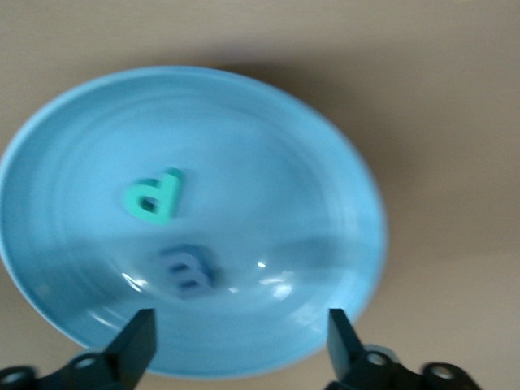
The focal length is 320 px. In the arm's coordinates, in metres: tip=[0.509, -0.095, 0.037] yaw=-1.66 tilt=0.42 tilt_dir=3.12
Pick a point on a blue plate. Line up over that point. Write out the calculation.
Blue plate: at (188, 192)
Going straight down, the gripper lands at: (243, 273)
Gap right in the picture ~ -0.027 m
Gap up in the picture ~ 0.056 m
Picture right, in the arm's axes = (cos(yaw), sin(yaw)) = (cos(-1.66), sin(-1.66)) = (-0.089, -0.996)
Picture up, in the arm's axes = (-sin(yaw), cos(yaw)) = (0.996, -0.089)
Move = gap right * picture right + gap up * picture up = -0.027 * (-0.089, -0.996) + 0.056 * (0.996, -0.089) = (0.058, 0.022) m
Goal = tip + move = (0.509, -0.095) + (0.058, 0.022) = (0.567, -0.073) m
Distance to move = sqrt(0.058**2 + 0.022**2) = 0.062 m
Lined up already (within 0.02 m)? 0.062 >= 0.02, so no
